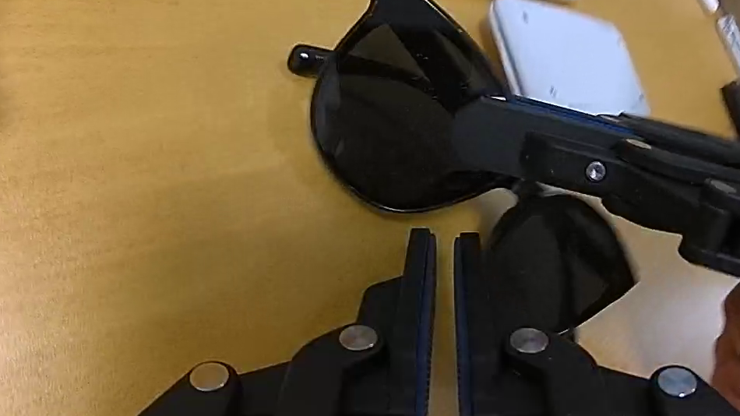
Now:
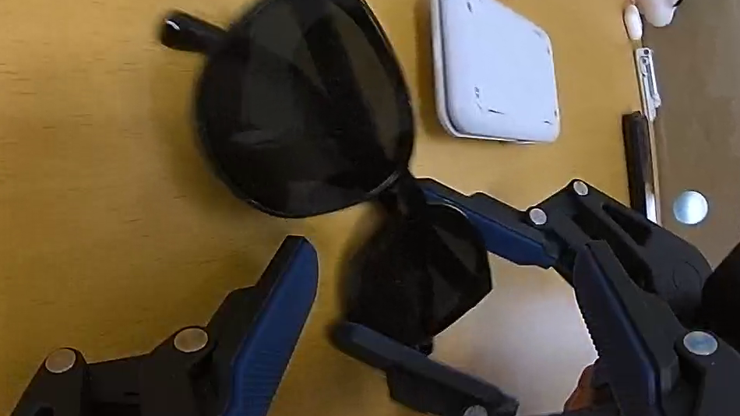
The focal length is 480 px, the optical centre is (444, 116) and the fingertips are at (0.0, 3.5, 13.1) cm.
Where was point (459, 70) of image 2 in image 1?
[529, 74]
